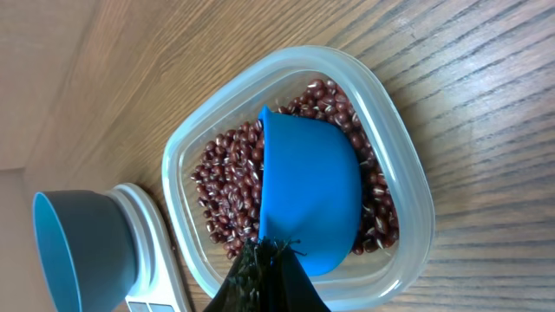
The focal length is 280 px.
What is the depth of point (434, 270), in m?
0.160
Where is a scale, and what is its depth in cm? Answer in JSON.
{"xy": [157, 295], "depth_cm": 34.6}
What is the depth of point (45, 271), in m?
0.365
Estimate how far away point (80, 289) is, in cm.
26.3
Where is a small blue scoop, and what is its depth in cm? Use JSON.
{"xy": [310, 182], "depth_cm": 11.7}
